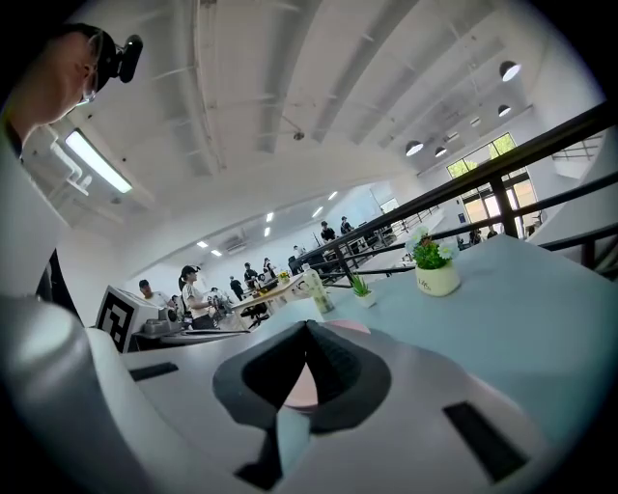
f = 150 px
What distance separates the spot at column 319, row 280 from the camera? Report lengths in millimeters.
587 mm
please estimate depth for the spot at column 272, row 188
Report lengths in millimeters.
2993 mm
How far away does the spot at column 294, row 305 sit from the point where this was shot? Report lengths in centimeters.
88.0 cm
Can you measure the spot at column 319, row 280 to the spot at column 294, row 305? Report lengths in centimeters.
38.9 cm
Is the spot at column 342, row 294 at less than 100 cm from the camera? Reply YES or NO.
YES
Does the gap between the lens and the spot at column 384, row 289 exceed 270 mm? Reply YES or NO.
YES
